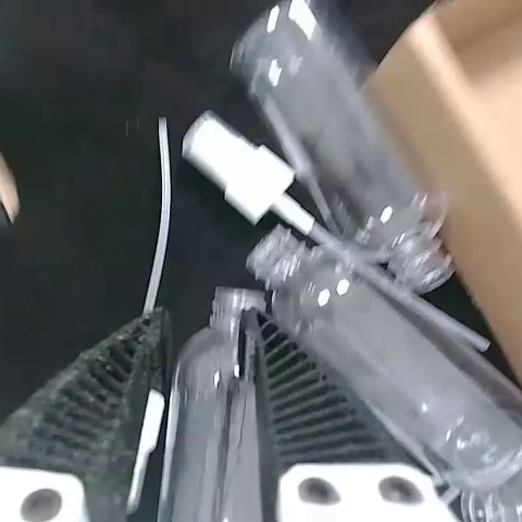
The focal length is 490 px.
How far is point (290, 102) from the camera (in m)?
0.185
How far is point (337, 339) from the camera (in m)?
0.173
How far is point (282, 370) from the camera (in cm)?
10.5
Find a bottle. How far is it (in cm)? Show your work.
Location: (424, 381)
Edge pixels: (270, 234), (517, 469)
Apparent size = sqrt((517 - 270)^2 + (469 - 234)^2) = 341 px
Actual size: about 13.0 cm
Distance from the camera = focal length * actual size / apparent size = 490 * 13.0 / 341 = 18.7 cm
